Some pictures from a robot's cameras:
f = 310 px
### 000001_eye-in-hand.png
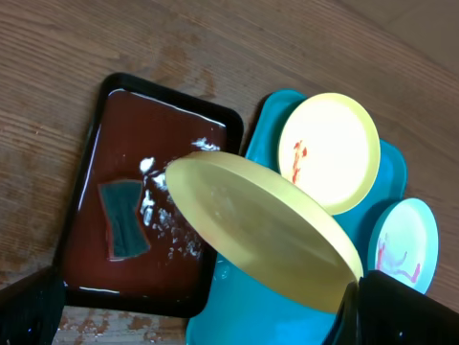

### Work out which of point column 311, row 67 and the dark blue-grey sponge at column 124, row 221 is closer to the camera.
The dark blue-grey sponge at column 124, row 221.

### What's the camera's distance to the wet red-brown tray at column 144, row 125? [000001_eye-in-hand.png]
~398 mm.

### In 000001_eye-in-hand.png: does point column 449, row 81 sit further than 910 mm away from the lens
No.

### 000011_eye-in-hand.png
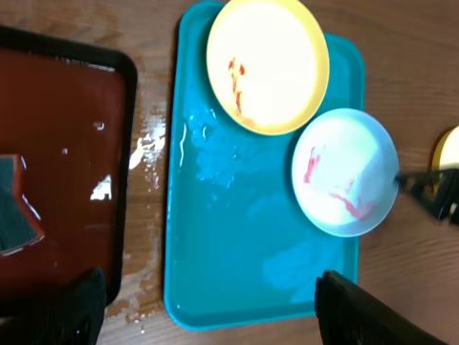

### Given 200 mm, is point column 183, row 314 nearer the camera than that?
No.

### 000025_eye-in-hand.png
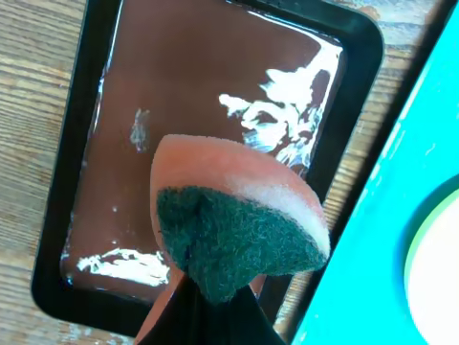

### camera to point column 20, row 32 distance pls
~220 mm.

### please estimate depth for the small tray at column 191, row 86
~232 mm.

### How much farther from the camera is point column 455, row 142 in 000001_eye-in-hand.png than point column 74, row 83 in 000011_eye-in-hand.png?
317 mm.

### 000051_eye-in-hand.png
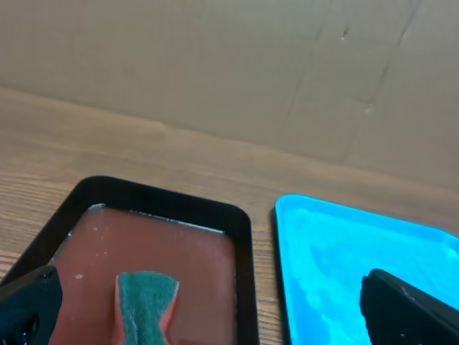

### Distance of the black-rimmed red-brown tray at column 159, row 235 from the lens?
~331 mm.

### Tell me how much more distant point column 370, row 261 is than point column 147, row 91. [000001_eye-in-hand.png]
~130 mm.

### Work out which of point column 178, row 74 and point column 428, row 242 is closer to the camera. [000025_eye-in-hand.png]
Point column 178, row 74.

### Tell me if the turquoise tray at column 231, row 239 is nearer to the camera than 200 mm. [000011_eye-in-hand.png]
No.

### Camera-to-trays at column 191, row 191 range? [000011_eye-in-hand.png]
~391 mm.

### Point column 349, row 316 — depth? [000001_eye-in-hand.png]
~213 mm.

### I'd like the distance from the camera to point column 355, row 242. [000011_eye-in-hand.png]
~499 mm.

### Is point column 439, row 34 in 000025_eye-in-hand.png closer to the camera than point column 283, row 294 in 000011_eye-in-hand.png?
Yes.

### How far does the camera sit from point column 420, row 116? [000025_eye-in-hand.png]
~250 mm.

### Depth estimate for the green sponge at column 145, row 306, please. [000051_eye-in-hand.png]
~233 mm.

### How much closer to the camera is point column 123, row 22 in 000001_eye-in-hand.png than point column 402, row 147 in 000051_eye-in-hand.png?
259 mm.

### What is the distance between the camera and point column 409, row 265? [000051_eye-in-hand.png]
~410 mm.

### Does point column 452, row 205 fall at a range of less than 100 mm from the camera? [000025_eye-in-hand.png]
No.

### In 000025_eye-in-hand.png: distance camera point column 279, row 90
~237 mm.

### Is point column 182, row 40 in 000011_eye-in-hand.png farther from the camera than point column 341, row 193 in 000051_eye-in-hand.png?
No.

